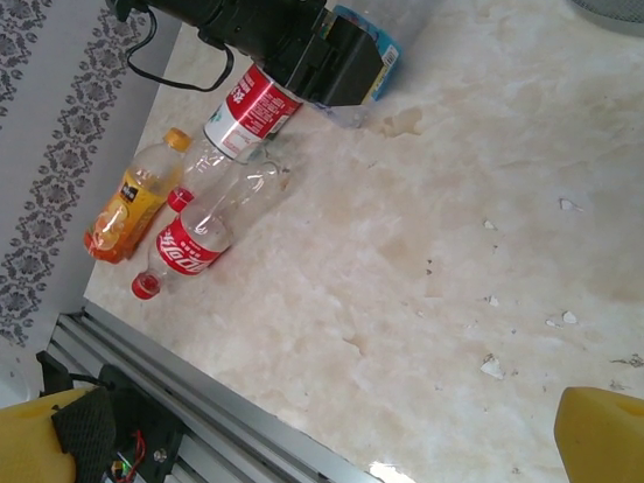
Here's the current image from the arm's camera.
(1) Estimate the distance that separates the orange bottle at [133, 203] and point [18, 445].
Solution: approximately 22.3 inches
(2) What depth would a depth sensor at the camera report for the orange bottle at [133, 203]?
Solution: approximately 23.4 inches
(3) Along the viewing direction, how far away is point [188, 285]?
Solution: approximately 21.4 inches
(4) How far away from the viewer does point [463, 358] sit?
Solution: approximately 12.1 inches
